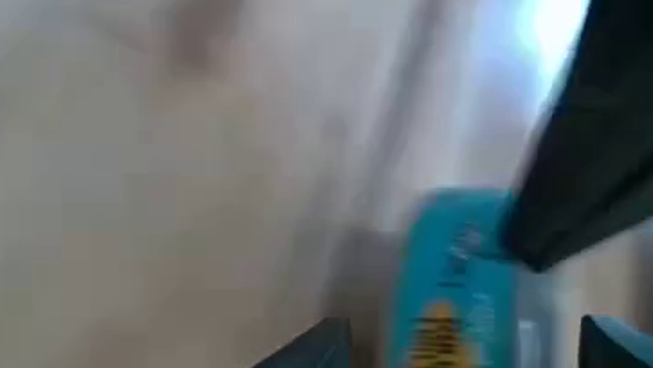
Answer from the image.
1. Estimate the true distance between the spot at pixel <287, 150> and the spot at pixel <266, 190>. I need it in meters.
0.015 m
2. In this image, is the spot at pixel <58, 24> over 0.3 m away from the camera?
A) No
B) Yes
A)
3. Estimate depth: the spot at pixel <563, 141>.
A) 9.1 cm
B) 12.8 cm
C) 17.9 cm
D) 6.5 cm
B)
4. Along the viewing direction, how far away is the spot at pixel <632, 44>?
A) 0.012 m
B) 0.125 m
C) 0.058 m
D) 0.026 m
B)
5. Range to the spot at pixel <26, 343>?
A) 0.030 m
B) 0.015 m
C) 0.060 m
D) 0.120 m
D)
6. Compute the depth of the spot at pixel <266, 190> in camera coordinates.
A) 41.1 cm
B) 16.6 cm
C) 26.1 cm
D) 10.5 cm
B)
